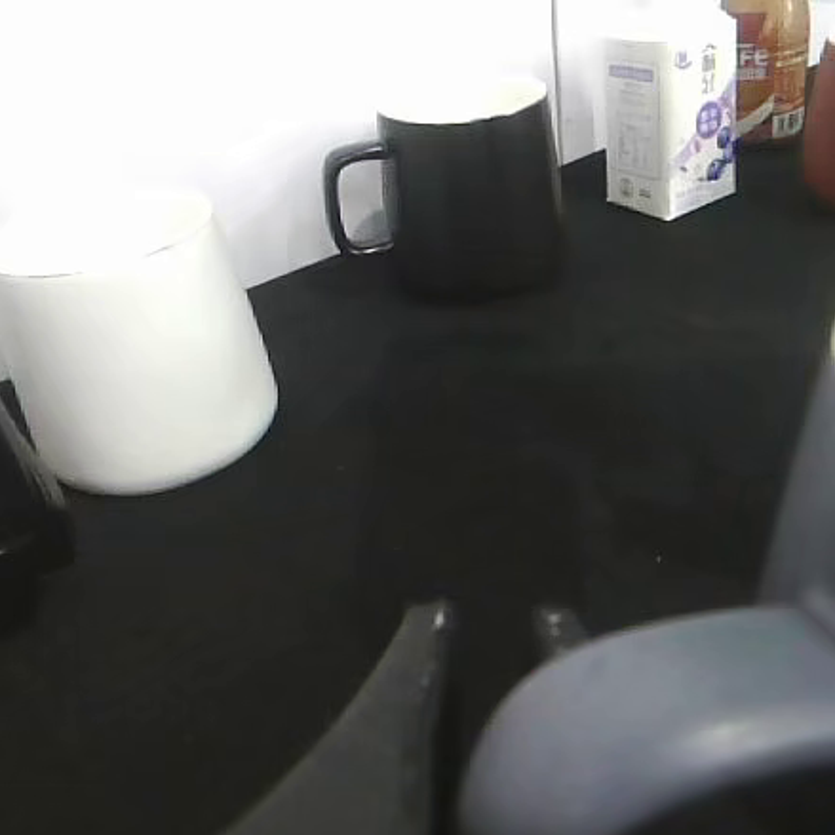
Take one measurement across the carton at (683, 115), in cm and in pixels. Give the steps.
Physical size ≈ 6.7 cm
Edges: (605, 117), (735, 115)
Size in the image = √((735 − 605)² + (117 − 115)²) = 130 px
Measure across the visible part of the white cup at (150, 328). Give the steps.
Physical size ≈ 8.2 cm
Edges: (12, 376), (246, 295)
Size in the image = √((246 − 12)² + (376 − 295)²) = 248 px
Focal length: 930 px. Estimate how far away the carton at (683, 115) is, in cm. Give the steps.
Depth = focal length × physical size / size in the image = 930 × 6.7 / 130 = 47.9 cm
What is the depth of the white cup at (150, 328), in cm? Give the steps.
Depth = focal length × physical size / size in the image = 930 × 8.2 / 248 = 30.7 cm
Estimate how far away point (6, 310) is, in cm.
30.5
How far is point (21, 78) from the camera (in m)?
0.381
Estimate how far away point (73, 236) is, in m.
0.353
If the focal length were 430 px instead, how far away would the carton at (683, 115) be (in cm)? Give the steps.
Depth = focal length × physical size / size in the image = 430 × 6.7 / 130 = 22.2 cm
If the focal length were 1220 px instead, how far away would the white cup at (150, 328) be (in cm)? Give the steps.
Depth = focal length × physical size / size in the image = 1220 × 8.2 / 248 = 40.3 cm
